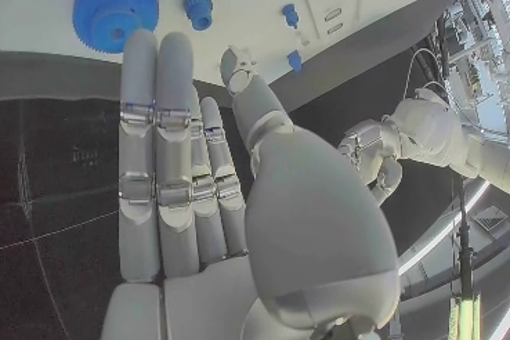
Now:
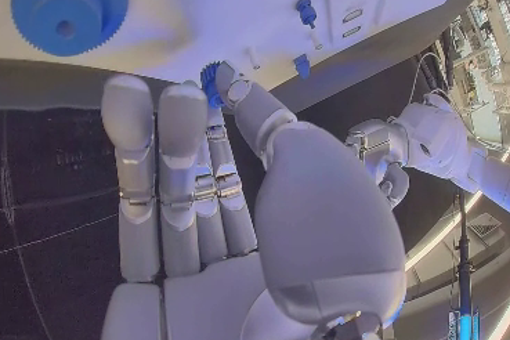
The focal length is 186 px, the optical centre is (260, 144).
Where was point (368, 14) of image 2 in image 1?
[347, 12]
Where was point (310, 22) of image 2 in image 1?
[293, 24]
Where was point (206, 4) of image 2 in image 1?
[212, 16]
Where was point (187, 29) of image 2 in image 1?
[198, 34]
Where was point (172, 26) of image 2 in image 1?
[187, 33]
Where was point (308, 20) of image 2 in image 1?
[292, 22]
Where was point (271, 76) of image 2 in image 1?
[269, 71]
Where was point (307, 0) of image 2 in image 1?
[291, 6]
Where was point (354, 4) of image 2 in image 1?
[332, 5]
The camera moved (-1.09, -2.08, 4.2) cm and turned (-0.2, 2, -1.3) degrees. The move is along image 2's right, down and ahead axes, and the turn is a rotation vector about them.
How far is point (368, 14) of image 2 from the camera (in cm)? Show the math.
In image 1: (347, 12)
Lens distortion: too large to triangulate
Depth by eye ≈ 17.7 cm
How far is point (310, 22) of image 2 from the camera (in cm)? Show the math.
In image 1: (293, 24)
Lens distortion: too large to triangulate
Depth by eye ≈ 14.5 cm
